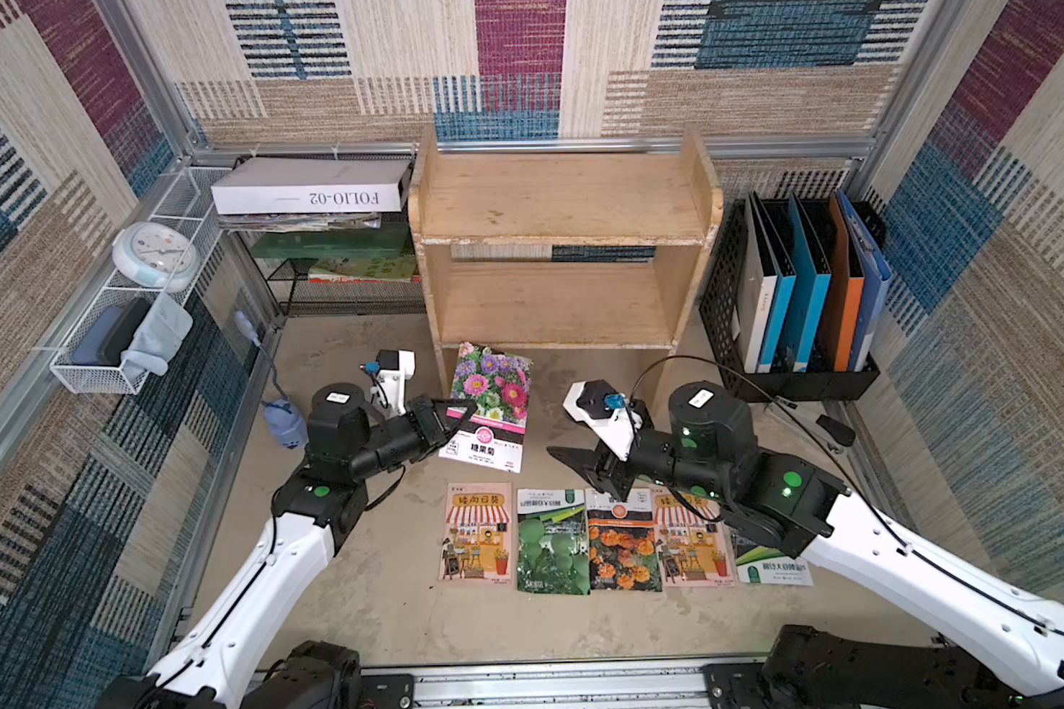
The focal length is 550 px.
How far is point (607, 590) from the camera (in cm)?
84.3
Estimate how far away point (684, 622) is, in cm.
82.3
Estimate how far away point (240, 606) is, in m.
0.47
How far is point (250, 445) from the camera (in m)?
1.03
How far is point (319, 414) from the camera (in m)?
0.58
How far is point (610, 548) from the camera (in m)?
0.88
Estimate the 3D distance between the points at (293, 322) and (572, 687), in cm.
91.4
